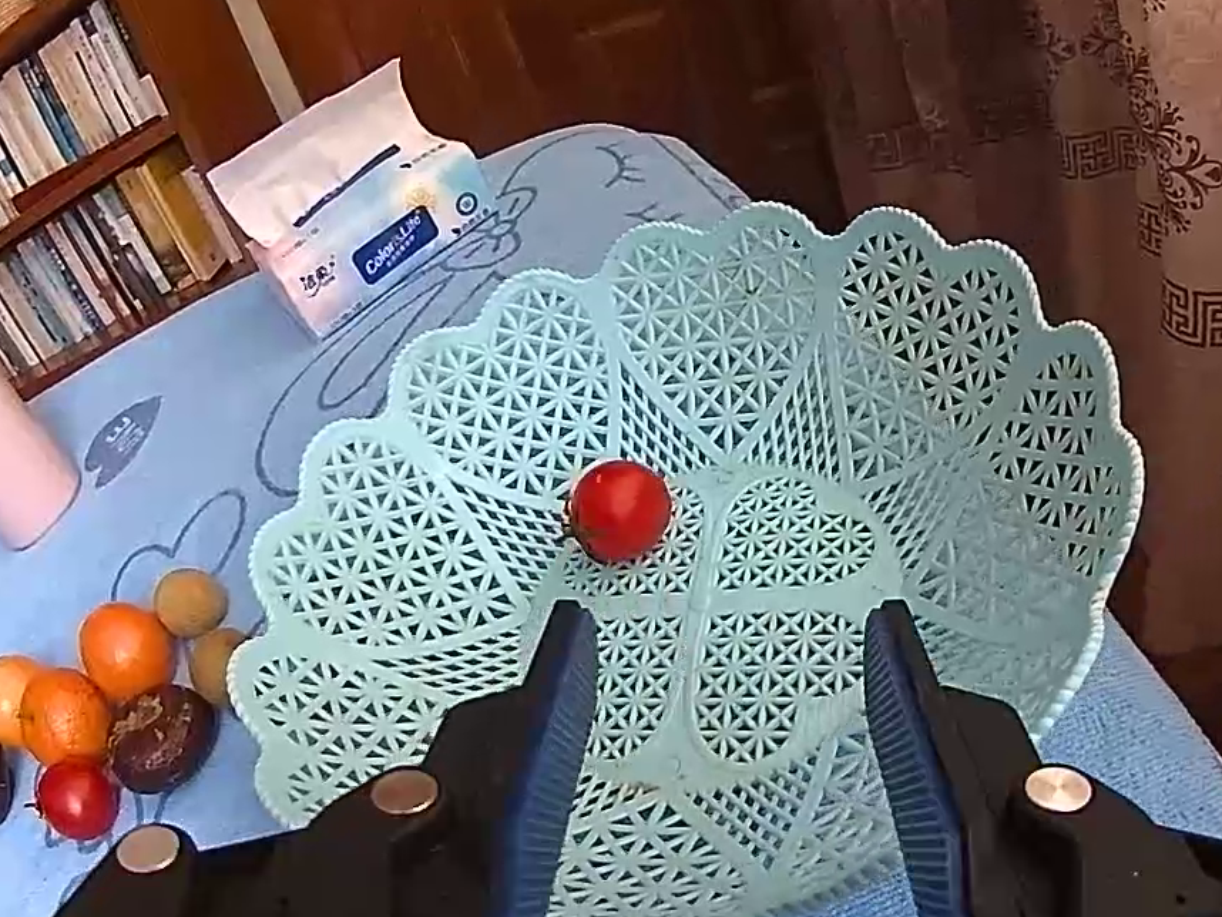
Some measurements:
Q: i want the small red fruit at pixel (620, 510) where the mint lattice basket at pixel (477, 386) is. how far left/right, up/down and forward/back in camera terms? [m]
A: left: 0.049 m; up: 0.034 m; forward: 0.034 m
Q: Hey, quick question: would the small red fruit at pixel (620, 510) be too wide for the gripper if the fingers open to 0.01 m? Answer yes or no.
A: yes
